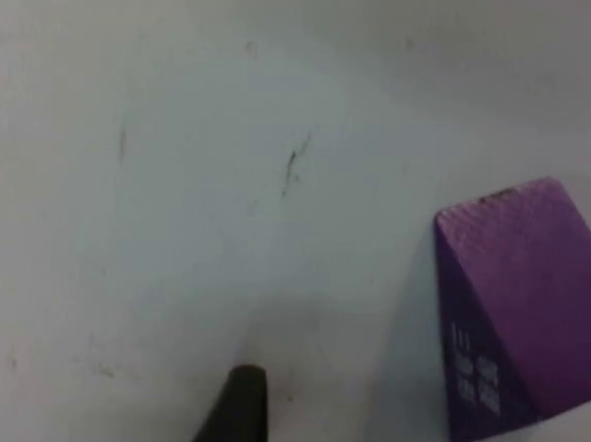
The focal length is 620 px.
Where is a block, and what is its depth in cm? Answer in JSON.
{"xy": [510, 314], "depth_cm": 12.1}
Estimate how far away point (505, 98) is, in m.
0.12
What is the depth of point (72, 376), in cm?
10.8
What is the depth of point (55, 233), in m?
0.10
